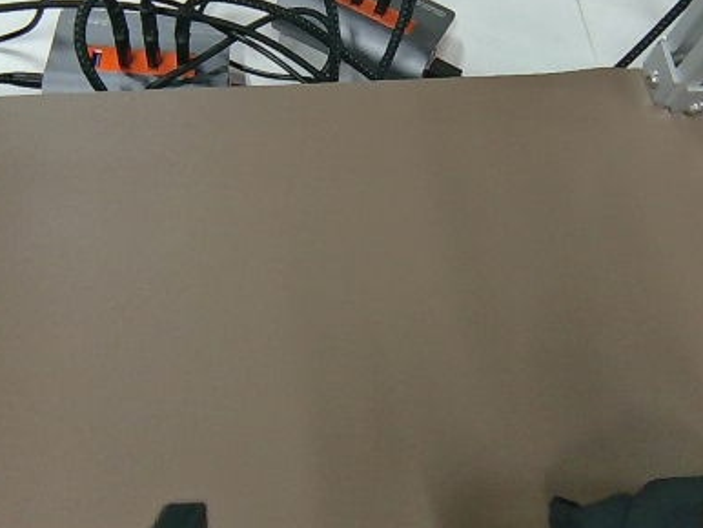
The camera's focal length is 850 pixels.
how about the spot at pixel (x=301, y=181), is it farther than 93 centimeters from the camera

No

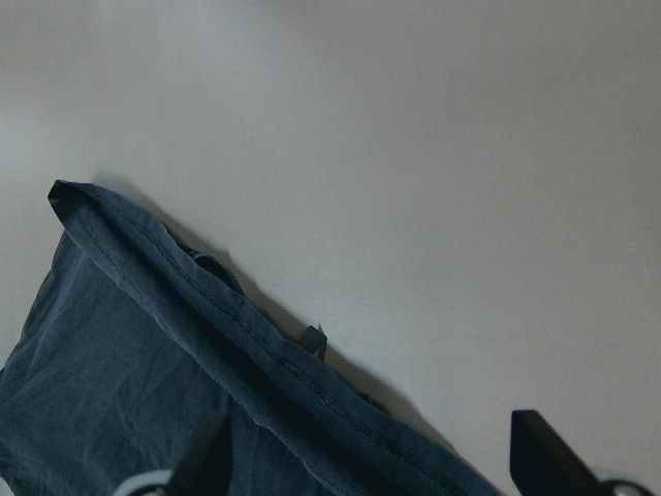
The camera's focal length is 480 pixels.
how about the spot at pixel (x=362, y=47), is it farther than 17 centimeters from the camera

Yes

